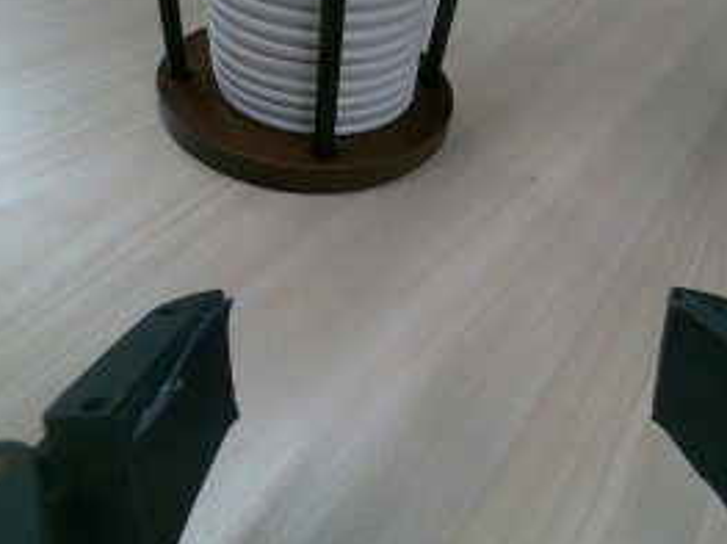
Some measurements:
What's the distance from my viewpoint to pixel (460, 62)? Round it. Answer in a sentence.
I'd estimate 0.27 m.

Pixel (98, 490) — depth? Round it. Answer in a sentence.
I'd say 0.06 m.

Find the distance between pixel (391, 426) and the camera. Round it. Tell me briefly.
Somewhere near 0.14 m.

Which object lies further away from the lens, pixel (468, 349) or pixel (197, 98)? Answer in a sentence.
I'd go with pixel (197, 98).

Quick one: pixel (720, 534) nearer the lens than pixel (529, 4)?
yes

